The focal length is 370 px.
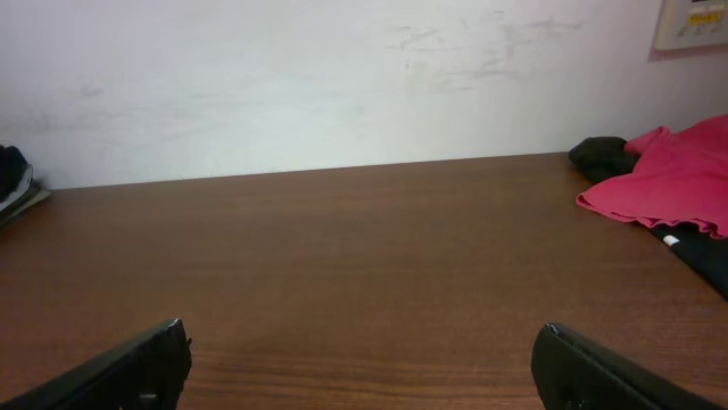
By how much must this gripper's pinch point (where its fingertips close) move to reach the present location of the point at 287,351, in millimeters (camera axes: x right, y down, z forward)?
(-61, 88, 211)

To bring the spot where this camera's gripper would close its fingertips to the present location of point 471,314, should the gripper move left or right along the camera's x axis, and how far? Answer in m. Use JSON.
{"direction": "right", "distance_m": 0.095}

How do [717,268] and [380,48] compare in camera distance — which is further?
[380,48]

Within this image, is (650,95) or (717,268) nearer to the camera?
(717,268)

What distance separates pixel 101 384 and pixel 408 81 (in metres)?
0.560

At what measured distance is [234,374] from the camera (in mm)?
293

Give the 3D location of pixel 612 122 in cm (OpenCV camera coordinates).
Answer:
(38.7, -12.5, 56.2)

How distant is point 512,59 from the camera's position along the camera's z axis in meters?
0.535

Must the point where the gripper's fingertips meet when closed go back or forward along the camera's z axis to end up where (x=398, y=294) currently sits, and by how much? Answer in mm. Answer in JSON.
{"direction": "forward", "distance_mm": 255}

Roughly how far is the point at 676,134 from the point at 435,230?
0.374 meters

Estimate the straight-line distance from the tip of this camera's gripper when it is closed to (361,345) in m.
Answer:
0.223

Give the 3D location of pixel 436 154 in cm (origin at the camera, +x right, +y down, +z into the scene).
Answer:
(12.6, -8.2, 61.6)

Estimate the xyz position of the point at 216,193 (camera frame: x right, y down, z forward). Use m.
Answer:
(-0.239, -0.017, 0.612)

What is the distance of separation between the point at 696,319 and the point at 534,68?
38.4 centimetres

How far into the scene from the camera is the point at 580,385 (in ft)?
0.249

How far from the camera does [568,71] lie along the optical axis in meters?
0.535

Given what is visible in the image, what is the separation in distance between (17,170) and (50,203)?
3.07 inches

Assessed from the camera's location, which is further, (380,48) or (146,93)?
(146,93)

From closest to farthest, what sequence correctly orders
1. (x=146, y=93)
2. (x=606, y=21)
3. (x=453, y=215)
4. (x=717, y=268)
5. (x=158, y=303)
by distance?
(x=717, y=268) < (x=158, y=303) < (x=453, y=215) < (x=606, y=21) < (x=146, y=93)

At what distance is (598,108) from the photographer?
554 millimetres

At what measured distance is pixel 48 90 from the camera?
24.89 inches

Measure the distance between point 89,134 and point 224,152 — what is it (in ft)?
0.838

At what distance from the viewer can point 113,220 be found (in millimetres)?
574

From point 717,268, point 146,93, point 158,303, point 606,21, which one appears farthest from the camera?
point 146,93

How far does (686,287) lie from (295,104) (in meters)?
0.533

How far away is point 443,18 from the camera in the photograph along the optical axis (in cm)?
51.9

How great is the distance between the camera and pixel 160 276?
0.425 m
